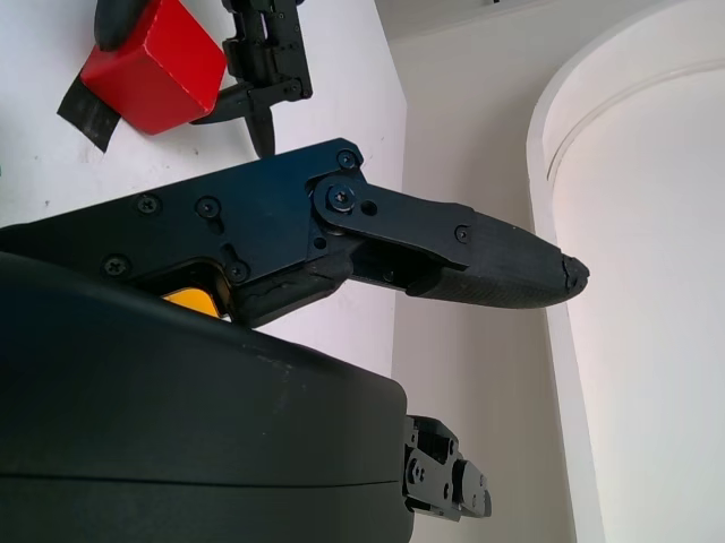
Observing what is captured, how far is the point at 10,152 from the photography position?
0.200 m

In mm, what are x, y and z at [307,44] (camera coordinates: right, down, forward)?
(-77, -272, 528)

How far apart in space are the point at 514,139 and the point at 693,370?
0.698m

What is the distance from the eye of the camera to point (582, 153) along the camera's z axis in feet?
3.475

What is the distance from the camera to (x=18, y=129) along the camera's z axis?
204mm

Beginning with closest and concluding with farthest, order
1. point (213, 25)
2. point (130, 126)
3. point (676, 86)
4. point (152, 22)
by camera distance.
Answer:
point (152, 22) → point (130, 126) → point (213, 25) → point (676, 86)

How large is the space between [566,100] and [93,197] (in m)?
1.032

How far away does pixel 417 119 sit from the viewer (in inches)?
53.30

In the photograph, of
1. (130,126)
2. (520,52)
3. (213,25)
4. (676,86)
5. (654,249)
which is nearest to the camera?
(130,126)

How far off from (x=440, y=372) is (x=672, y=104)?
2.700 ft

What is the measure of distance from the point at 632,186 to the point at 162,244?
110.9 centimetres

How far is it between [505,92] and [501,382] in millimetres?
834

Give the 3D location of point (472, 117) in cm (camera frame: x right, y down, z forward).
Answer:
(29.1, -45.0, 128.2)

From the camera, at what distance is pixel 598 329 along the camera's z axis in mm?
879

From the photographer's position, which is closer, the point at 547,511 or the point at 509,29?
the point at 547,511

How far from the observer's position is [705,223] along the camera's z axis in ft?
2.927

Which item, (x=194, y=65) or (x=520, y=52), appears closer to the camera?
(x=194, y=65)

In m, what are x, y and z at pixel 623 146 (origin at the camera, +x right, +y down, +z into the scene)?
(0.586, -0.294, 1.028)

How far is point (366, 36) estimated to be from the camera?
2.544 ft

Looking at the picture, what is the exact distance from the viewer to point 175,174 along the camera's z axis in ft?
0.982

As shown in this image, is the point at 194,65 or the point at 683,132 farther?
the point at 683,132

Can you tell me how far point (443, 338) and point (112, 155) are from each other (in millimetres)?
864

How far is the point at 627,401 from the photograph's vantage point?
0.813 metres
